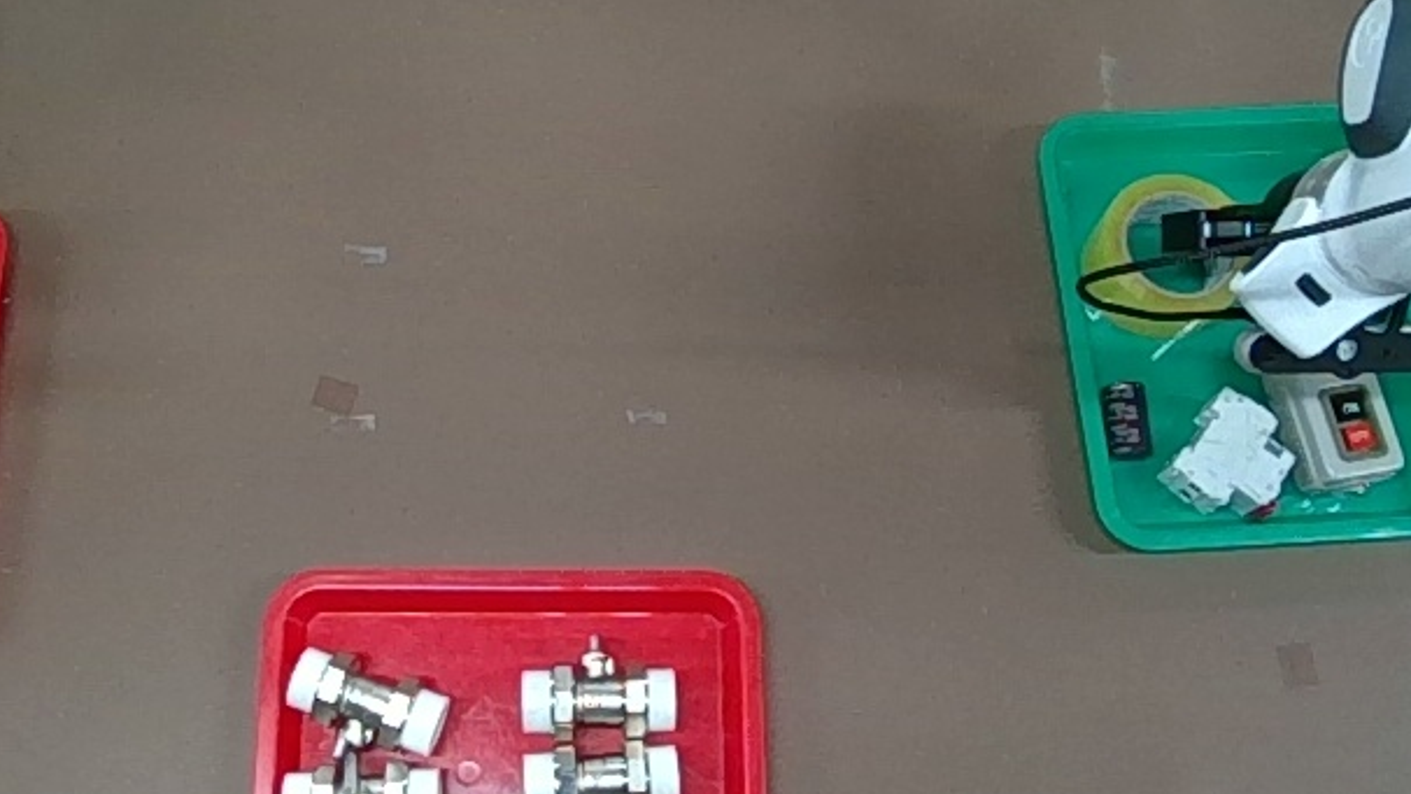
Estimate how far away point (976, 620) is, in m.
1.060
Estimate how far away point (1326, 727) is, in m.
1.033
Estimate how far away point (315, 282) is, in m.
1.144
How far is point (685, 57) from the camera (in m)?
1.201
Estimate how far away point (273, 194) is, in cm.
116.6
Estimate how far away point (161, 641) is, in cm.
105.8
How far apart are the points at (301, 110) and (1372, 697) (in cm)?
88.3
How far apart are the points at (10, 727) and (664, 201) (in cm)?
60.0
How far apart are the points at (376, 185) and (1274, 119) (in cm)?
68.4
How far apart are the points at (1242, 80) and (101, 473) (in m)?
0.920
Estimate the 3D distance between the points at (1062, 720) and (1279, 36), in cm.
57.7
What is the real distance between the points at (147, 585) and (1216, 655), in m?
0.745
